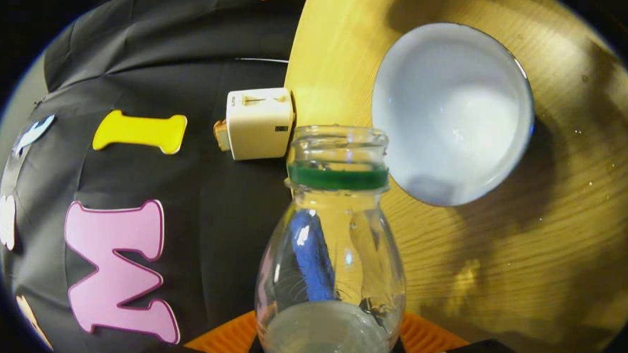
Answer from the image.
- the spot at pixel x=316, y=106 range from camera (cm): 40
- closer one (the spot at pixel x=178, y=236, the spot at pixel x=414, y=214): spot at pixel x=414, y=214
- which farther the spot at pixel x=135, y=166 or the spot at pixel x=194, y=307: spot at pixel x=135, y=166
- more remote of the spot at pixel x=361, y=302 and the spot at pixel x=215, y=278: spot at pixel x=215, y=278
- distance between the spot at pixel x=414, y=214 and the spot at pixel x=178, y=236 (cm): 48
